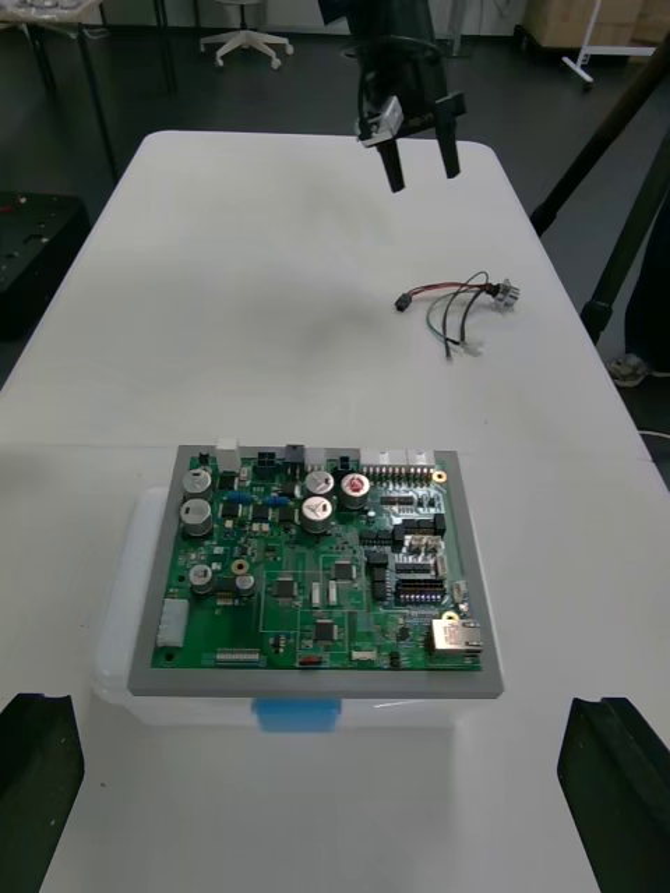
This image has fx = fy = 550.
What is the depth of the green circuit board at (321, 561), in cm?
31.9
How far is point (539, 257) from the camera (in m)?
0.85
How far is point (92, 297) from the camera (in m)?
0.73
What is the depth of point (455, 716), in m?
0.39
